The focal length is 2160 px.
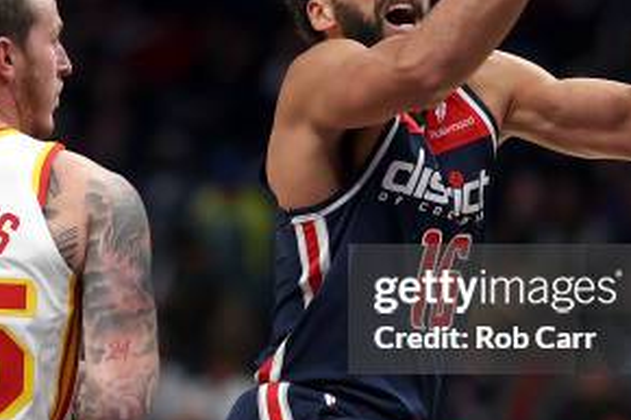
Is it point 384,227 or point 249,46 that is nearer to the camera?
point 384,227

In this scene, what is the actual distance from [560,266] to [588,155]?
12.9 feet

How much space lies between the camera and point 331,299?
5.00m

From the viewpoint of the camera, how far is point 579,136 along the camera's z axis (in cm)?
561

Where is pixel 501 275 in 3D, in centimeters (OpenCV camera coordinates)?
(60, 21, 707)

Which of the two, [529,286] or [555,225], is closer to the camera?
[529,286]

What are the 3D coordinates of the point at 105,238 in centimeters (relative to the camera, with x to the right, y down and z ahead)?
(-42, 6, 436)

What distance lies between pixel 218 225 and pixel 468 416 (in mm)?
3199

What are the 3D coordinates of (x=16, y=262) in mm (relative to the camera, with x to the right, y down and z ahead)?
(-594, 104, 4280)

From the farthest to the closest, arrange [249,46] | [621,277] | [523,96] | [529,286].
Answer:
1. [249,46]
2. [621,277]
3. [529,286]
4. [523,96]

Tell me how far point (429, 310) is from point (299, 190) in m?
0.42

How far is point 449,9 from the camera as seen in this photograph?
185 inches

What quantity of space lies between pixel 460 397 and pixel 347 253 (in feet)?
25.2

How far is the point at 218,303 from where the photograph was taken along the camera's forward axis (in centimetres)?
1387

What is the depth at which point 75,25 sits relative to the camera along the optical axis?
18479mm

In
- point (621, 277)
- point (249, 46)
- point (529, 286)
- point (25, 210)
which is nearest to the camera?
point (25, 210)

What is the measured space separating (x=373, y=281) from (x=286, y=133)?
40 centimetres

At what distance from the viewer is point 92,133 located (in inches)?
638

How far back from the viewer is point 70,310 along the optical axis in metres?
4.37

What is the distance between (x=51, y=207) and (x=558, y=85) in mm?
1735

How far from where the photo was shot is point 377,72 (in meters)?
4.78

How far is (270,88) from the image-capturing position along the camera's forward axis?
55.5 feet

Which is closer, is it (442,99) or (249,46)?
(442,99)
